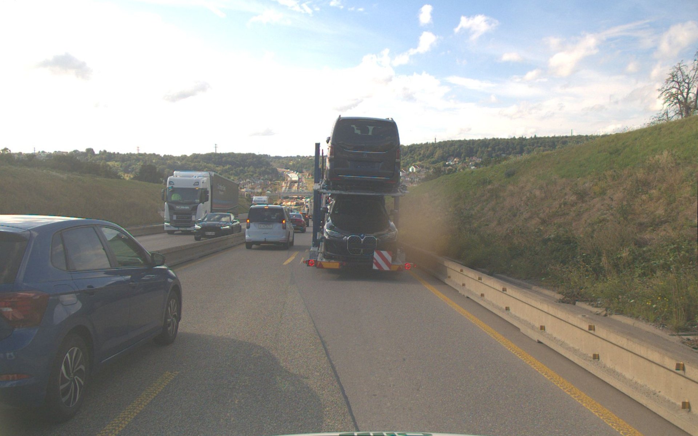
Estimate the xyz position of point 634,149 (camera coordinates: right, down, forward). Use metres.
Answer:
(13.57, -2.99, 28.51)

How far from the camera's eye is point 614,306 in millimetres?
9419

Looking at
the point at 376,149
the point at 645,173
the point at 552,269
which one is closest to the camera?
the point at 552,269

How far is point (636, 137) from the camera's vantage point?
30.3 metres

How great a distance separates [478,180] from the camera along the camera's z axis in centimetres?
5323

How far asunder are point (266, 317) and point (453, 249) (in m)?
13.6

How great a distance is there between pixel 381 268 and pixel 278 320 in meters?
5.15

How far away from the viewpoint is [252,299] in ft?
35.1

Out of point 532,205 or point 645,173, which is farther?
point 532,205

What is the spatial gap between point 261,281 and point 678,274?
27.6 ft

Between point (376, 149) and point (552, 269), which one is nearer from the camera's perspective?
point (552, 269)

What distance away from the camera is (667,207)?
18.1 meters

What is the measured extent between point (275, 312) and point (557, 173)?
28.7 metres

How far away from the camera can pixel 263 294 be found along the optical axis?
37.2 feet

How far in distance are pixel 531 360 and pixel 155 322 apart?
399cm

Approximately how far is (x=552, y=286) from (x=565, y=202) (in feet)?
39.3

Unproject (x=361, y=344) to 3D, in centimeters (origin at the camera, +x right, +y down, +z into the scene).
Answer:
(8, 150, 711)

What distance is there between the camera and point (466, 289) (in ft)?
37.9

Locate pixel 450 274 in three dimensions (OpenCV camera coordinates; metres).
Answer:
(2.17, 1.30, 13.27)

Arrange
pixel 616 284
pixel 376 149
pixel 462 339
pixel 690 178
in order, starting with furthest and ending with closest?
1. pixel 690 178
2. pixel 376 149
3. pixel 616 284
4. pixel 462 339

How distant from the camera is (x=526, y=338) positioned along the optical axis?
24.9 feet

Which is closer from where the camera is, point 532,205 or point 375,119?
point 375,119

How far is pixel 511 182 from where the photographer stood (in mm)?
38354
